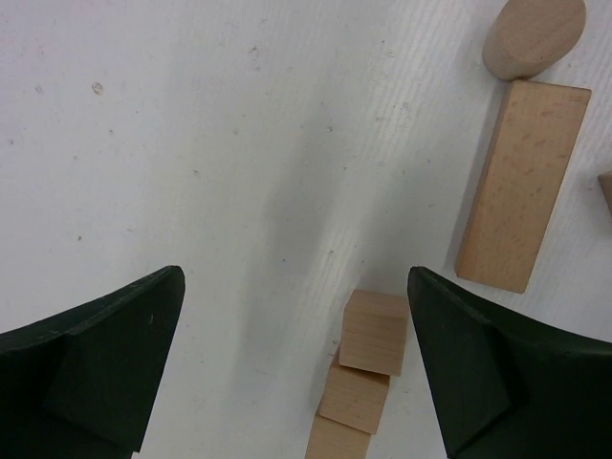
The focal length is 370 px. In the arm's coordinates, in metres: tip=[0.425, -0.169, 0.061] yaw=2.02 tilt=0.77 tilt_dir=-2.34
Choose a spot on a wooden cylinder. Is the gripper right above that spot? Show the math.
Wooden cylinder: at (534, 32)
Going straight down, the gripper lands at: (330, 263)
Error right in the image ≈ 0.086 m
Error up in the image ≈ 0.102 m
Image right, in the arm's axes = (cos(yaw), sin(yaw)) = (cos(2.02), sin(2.02)) = (-0.434, 0.901)
Image up, in the arm's axes = (-sin(yaw), cos(yaw)) = (-0.901, -0.434)
Move = error right × image right + error up × image up = 0.086 × (-0.434, 0.901) + 0.102 × (-0.901, -0.434) = (-0.129, 0.033) m
Goal = tip + move = (0.425, -0.169) + (-0.129, 0.033) = (0.296, -0.136) m
Length of the move = √((-0.129)² + 0.033²) = 0.133 m
Lined up (within 0.02 m)? 0.133 ≥ 0.02, so no
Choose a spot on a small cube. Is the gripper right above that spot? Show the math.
Small cube: at (335, 440)
Going straight down, the gripper lands at: (330, 263)
Error right in the image ≈ 0.012 m
Error up in the image ≈ -0.084 m
Image right, in the arm's axes = (cos(yaw), sin(yaw)) = (cos(2.02), sin(2.02)) = (-0.434, 0.901)
Image up, in the arm's axes = (-sin(yaw), cos(yaw)) = (-0.901, -0.434)
Move = error right × image right + error up × image up = 0.012 × (-0.434, 0.901) + (-0.084) × (-0.901, -0.434) = (0.070, 0.047) m
Goal = tip + move = (0.425, -0.169) + (0.070, 0.047) = (0.495, -0.122) m
Length of the move = √(0.070² + 0.047²) = 0.084 m
Lined up (within 0.02 m)? 0.084 ≥ 0.02, so no
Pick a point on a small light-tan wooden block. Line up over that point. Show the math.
Small light-tan wooden block: at (540, 115)
Going straight down, the gripper lands at: (330, 263)
Error right in the image ≈ 0.094 m
Error up in the image ≈ 0.073 m
Image right, in the arm's axes = (cos(yaw), sin(yaw)) = (cos(2.02), sin(2.02)) = (-0.434, 0.901)
Image up, in the arm's axes = (-sin(yaw), cos(yaw)) = (-0.901, -0.434)
Move = error right × image right + error up × image up = 0.094 × (-0.434, 0.901) + 0.073 × (-0.901, -0.434) = (-0.107, 0.053) m
Goal = tip + move = (0.425, -0.169) + (-0.107, 0.053) = (0.318, -0.116) m
Length of the move = √((-0.107)² + 0.053²) = 0.119 m
Lined up before the move (within 0.02 m)? 0.119 ≥ 0.02, so no
